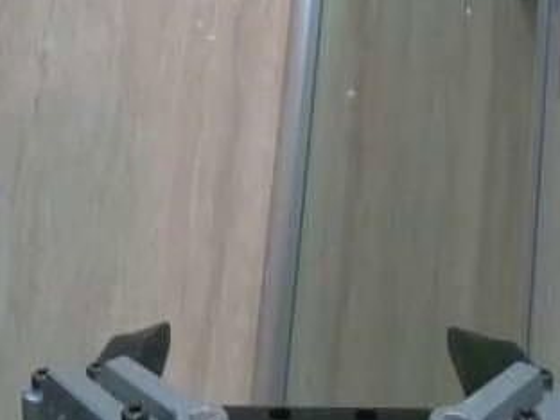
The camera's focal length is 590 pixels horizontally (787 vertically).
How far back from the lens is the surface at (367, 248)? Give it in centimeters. ~74.1 centimeters.
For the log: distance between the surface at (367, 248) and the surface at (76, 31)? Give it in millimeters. ~400 millimeters.
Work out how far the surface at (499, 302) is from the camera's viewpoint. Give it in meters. ~0.594 meters.
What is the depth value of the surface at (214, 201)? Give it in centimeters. ~78.1 centimeters.
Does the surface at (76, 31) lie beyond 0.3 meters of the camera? Yes.
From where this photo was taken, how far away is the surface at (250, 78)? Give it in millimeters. ~811 millimeters.
